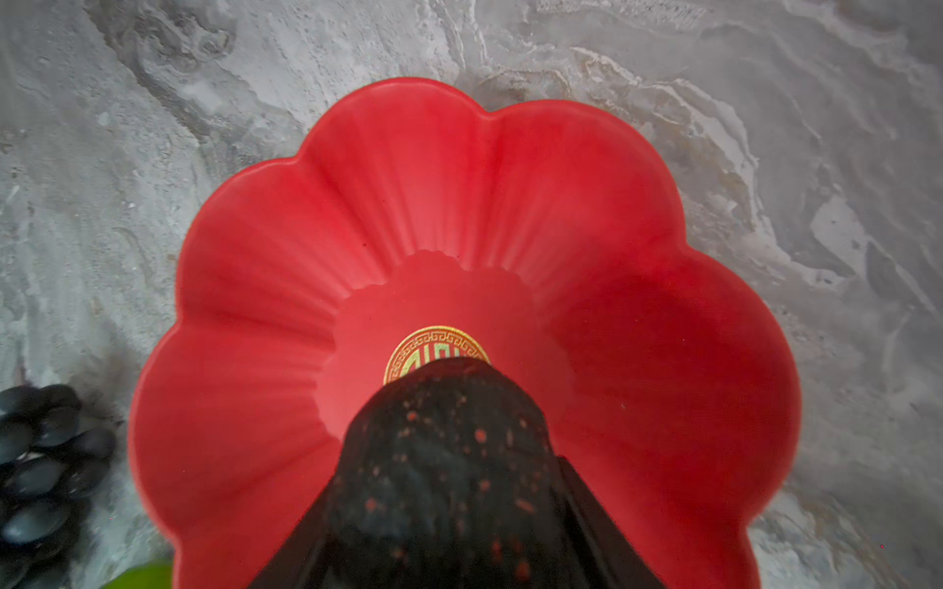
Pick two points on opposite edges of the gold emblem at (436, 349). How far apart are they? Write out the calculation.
Actual size ≈ 4.7 cm
Edges: (389, 359), (476, 341)
Size in the image = √((476 − 389)² + (359 − 341)²) = 89 px
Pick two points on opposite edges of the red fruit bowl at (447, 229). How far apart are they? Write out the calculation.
Actual size ≈ 23.9 cm
Edges: (167, 334), (782, 334)
Size in the image = 782 − 167 = 615 px
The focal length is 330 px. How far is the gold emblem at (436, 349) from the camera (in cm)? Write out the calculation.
Depth = focal length × actual size / size in the image = 330 × 4.7 / 89 = 17.4 cm
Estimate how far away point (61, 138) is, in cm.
24.3
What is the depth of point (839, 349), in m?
0.148
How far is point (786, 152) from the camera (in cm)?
16.1
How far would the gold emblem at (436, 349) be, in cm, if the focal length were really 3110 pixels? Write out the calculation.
Depth = focal length × actual size / size in the image = 3110 × 4.7 / 89 = 164.2 cm
